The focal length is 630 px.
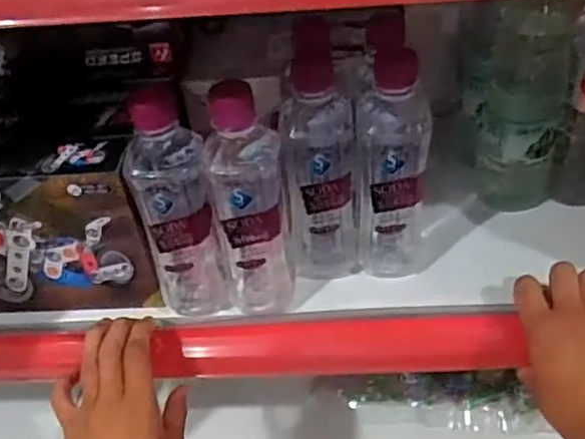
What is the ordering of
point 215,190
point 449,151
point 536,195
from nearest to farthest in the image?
point 215,190 < point 536,195 < point 449,151

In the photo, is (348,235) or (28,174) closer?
(28,174)

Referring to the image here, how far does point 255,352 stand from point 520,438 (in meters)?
0.380

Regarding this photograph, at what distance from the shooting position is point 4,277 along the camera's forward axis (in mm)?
521

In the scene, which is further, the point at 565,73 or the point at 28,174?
the point at 565,73

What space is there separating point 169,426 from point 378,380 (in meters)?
0.355

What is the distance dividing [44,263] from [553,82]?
0.440 metres

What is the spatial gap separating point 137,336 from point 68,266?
81mm

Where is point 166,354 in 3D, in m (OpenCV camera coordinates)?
(-0.107, 0.114, 0.530)

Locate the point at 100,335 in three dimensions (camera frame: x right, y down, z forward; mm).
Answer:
(-156, 94, 509)

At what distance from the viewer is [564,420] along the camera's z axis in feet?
1.472

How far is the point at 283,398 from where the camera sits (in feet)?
2.659

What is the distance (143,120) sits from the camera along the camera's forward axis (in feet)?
1.429

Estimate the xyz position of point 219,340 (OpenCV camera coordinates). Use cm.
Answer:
(-6.2, 10.4, 53.8)

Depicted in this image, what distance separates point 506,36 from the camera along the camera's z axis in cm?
51.7

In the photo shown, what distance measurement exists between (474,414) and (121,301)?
0.460 metres

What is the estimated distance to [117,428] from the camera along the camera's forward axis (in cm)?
46.9

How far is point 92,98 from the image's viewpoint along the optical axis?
1.722 feet

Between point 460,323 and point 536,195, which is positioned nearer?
point 460,323

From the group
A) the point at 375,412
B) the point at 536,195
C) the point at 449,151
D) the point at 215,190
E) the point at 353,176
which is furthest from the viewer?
the point at 375,412

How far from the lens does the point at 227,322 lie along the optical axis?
1.766 ft

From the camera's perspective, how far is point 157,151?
44.5 centimetres

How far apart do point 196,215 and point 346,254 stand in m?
0.142
